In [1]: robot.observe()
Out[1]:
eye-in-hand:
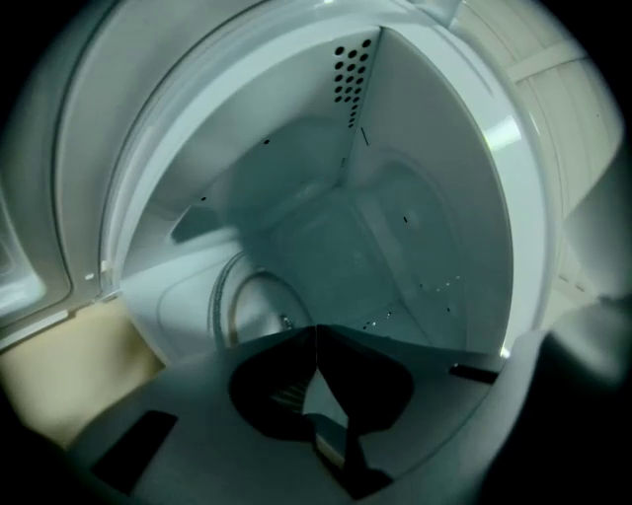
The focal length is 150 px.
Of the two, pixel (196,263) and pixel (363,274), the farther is pixel (363,274).
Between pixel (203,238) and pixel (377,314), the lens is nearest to pixel (203,238).
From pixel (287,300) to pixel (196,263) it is 16 centimetres.
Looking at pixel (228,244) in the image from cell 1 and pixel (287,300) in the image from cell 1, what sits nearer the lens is pixel (228,244) in the image from cell 1.
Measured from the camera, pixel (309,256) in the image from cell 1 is 28 centimetres away.
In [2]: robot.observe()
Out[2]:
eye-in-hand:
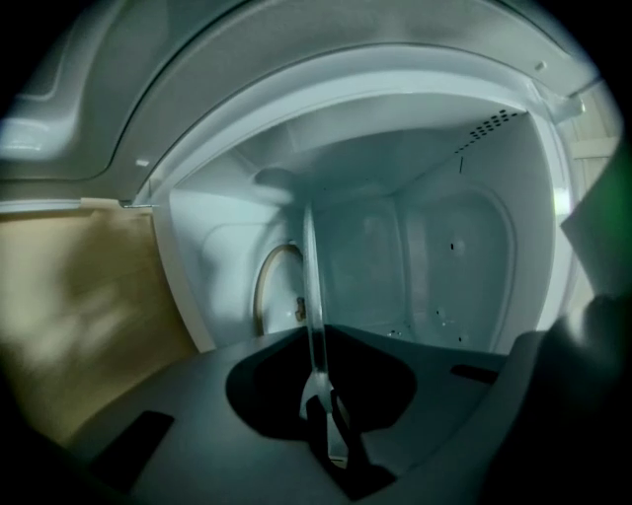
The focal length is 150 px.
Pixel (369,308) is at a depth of 29 centimetres.
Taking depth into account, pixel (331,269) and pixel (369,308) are 12 centimetres apart.
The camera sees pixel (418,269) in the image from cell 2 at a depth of 22 centimetres.
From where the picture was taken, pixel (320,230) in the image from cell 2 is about 29 centimetres away.
